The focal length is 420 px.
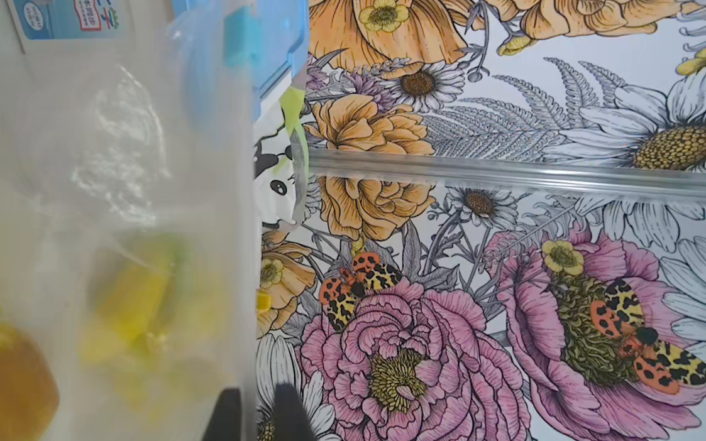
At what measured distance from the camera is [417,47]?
648 millimetres

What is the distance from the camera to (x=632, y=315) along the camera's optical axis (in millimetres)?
798

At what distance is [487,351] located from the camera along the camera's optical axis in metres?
0.79

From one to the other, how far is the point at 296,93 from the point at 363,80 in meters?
0.18

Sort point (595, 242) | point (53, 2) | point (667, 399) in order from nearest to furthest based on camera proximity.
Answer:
point (53, 2), point (667, 399), point (595, 242)

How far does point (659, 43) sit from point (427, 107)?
30.0 centimetres

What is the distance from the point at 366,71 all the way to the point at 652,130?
45.1 centimetres

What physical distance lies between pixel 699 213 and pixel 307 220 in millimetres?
667

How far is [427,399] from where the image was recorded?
76.4 centimetres

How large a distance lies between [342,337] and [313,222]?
0.22 m

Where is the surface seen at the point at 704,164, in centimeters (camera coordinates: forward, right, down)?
(82.9, 56.0, -9.4)

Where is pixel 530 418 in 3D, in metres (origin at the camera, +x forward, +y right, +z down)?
(0.750, 0.255, 0.275)

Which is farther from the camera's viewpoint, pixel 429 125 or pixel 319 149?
pixel 319 149

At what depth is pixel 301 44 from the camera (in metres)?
0.42

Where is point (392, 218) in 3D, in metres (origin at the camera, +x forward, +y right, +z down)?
(0.885, 0.069, -0.008)

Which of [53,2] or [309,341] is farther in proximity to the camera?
[309,341]

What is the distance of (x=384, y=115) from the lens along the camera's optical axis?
79.7 cm

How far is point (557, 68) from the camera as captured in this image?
2.199 feet

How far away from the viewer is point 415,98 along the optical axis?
2.458 feet

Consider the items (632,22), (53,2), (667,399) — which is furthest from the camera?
(667,399)

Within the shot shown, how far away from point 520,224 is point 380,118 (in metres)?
0.31

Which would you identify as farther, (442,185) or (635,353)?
(442,185)

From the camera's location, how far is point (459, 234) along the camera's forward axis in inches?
34.01
